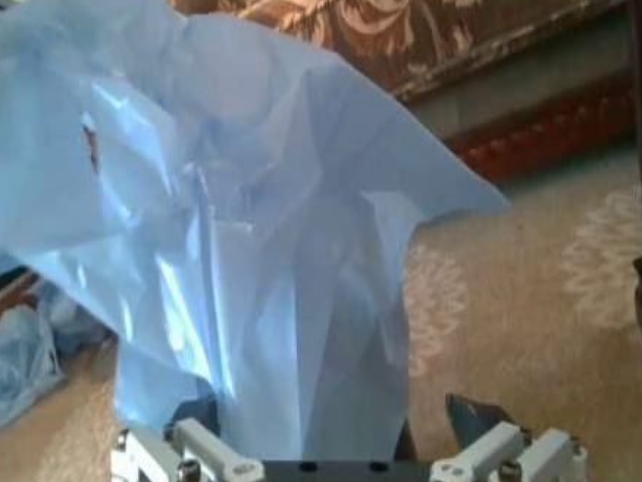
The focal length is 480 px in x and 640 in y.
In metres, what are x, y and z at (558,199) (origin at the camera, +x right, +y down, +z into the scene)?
(0.473, -0.062, 0.963)

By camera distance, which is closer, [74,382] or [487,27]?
[487,27]

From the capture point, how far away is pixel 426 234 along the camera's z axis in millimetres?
1064

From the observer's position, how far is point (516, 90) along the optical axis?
0.915 meters

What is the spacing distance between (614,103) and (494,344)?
436 millimetres

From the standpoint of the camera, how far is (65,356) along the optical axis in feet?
4.418

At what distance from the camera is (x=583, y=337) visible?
2.253 feet

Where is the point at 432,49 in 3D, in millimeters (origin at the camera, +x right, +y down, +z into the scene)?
(193, -249, 836)

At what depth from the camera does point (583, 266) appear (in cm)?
79.3

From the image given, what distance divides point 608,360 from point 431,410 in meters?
0.238

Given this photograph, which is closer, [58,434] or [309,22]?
[309,22]

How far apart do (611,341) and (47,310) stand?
4.367ft

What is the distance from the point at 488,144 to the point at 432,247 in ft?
0.634

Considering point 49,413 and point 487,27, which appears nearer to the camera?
point 487,27

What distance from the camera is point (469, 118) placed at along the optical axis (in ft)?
3.105

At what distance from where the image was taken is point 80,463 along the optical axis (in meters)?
0.933

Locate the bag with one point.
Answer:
(229, 254)

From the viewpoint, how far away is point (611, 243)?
80.9 centimetres
